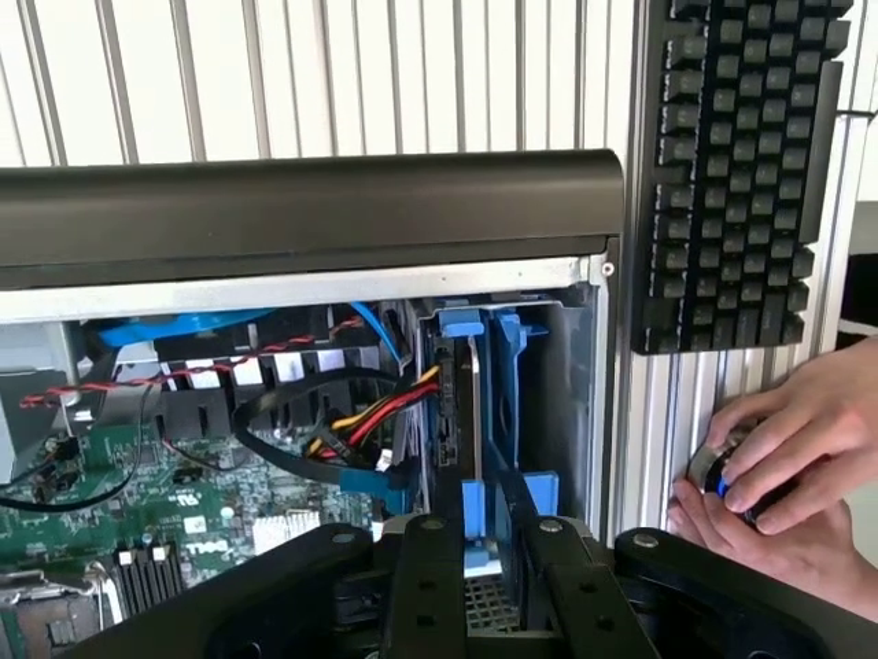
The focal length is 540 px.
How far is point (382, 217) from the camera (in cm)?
18.3
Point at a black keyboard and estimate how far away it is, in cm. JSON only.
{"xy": [742, 78], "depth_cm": 32.6}
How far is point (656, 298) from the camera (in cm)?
36.3
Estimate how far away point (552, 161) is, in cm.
19.3
